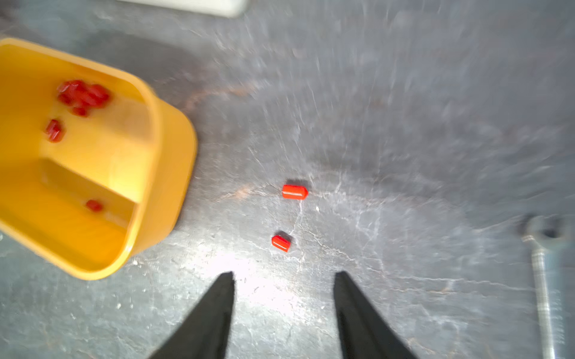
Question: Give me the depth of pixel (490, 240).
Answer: 16.4 cm

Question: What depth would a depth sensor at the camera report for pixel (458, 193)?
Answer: 17.0 cm

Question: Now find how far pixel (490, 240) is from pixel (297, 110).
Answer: 19.3 cm

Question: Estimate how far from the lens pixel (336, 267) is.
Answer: 18.8 cm

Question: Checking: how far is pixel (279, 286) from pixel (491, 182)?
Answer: 20.3 cm

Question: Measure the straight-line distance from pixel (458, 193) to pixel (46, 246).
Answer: 35.7 cm

